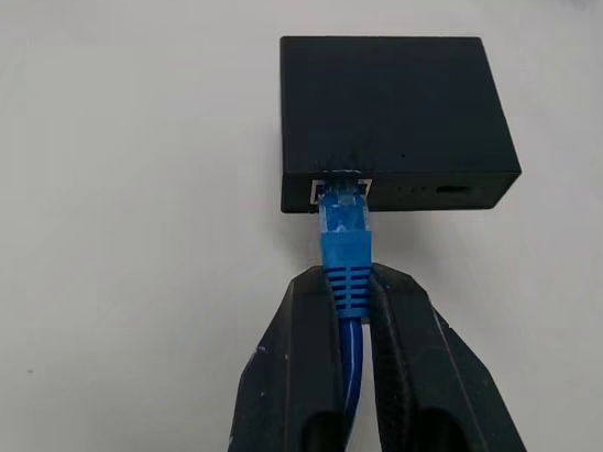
Measured across, the small black box comes to 5.4 centimeters.
The estimated depth of the small black box from the camera is 10.2 centimeters.
